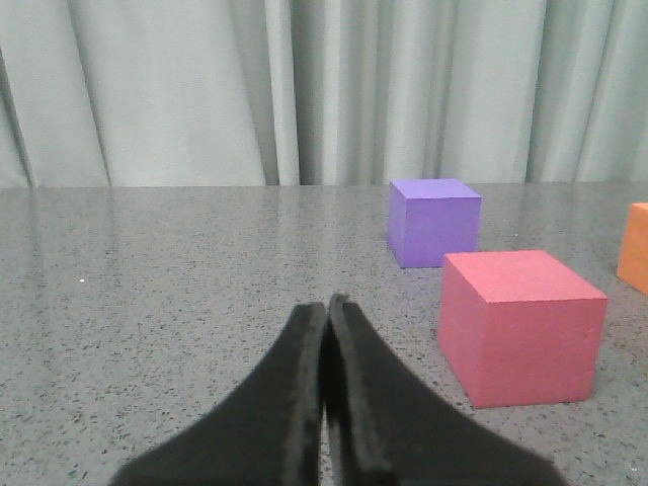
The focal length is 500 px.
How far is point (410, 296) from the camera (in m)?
0.359
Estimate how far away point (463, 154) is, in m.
0.676
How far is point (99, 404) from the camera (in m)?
0.249
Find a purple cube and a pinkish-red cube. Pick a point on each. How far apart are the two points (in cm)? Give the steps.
Purple cube: at (433, 220), depth ≈ 39.2 cm
Pinkish-red cube: at (521, 325), depth ≈ 23.4 cm
Difference in the image plane ≈ 5.0 cm
Depth difference = 39.2 - 23.4 = 15.8 cm
Total distance = √(difference in the image plane² + depth difference²) = √(5.0² + 15.8²) = 16.6 cm
